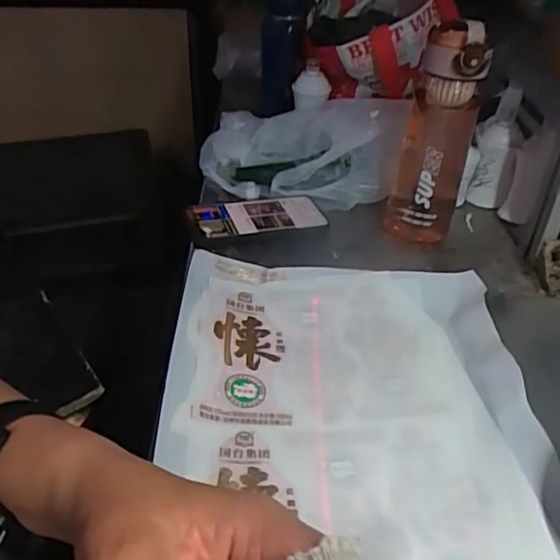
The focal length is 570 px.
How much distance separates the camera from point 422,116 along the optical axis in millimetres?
663

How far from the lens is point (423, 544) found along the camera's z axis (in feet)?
1.237

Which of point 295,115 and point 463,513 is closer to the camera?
point 463,513

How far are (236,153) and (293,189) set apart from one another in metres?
0.116

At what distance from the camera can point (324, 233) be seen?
698 mm

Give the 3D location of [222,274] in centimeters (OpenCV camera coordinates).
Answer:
(-5.9, -0.5, 58.3)

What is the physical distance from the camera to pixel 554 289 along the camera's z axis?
2.029 ft

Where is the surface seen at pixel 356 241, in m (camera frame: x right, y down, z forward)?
(0.093, -0.047, 0.699)

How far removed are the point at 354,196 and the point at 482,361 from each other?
1.023ft

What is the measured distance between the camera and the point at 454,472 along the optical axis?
422mm

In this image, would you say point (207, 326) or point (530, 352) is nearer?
point (207, 326)

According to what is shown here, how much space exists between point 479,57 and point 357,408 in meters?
0.369

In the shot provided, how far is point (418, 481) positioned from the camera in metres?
0.416

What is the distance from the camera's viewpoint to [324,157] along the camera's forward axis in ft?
2.558

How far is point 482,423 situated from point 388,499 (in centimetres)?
10.9

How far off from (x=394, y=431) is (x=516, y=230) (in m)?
0.366

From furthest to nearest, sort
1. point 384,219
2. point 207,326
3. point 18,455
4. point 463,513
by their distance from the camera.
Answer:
point 384,219
point 207,326
point 463,513
point 18,455

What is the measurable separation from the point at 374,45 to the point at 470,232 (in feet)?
0.946

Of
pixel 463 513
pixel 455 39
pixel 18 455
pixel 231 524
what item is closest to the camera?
pixel 231 524

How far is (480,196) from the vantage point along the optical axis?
779mm

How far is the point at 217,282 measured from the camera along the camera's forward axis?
57.3 centimetres

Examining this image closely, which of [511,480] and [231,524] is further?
[511,480]

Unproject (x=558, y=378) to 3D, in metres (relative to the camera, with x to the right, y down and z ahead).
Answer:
(0.278, 0.098, 0.569)
